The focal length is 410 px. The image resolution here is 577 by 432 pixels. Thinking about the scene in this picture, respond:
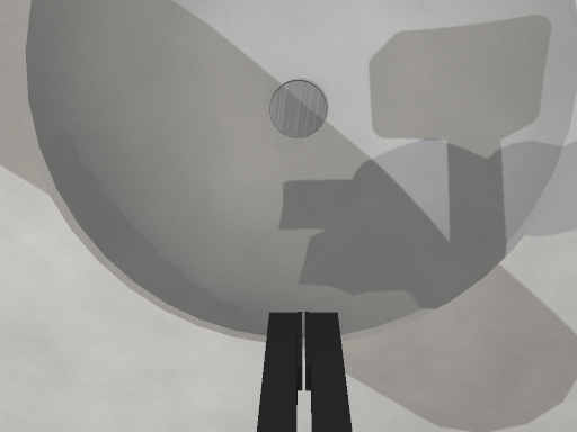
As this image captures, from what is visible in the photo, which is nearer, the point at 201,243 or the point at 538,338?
the point at 201,243

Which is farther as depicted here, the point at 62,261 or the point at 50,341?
the point at 50,341

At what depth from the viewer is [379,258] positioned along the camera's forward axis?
0.495 feet

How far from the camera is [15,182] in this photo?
0.533ft

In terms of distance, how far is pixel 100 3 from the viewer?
0.362 ft

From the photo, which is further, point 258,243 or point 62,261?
point 62,261

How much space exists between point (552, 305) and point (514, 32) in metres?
0.134

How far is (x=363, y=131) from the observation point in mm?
148

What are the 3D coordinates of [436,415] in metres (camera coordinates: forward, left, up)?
(0.223, -0.081, -0.110)

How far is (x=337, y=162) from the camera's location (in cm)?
15.4

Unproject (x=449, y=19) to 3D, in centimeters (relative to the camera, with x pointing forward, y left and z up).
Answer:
(12.2, -4.8, 5.9)

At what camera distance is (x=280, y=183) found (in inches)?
6.20

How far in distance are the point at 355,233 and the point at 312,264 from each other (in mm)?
20

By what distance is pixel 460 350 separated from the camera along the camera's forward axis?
0.202m

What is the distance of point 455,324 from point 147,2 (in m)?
0.183

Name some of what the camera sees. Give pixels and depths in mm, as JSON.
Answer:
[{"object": "coin", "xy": [298, 108], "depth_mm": 143}, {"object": "bowl", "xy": [327, 204], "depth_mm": 160}]

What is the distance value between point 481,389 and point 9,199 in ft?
0.792

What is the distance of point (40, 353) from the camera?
8.03 inches
